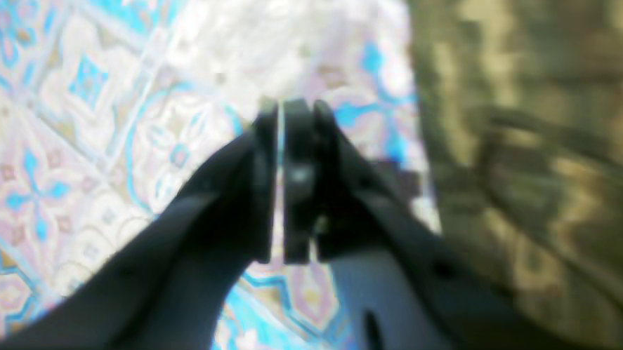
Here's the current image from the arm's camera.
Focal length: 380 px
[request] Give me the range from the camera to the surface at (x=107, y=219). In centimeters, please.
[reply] 25.3 cm
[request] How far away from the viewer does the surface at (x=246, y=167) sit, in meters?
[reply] 0.094 m
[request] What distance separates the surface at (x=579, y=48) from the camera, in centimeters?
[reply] 17.1 cm
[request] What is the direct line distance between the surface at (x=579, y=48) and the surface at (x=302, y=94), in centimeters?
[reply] 13.1 cm
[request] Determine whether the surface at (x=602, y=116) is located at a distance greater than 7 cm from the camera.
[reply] yes
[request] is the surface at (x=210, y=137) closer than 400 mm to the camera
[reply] yes
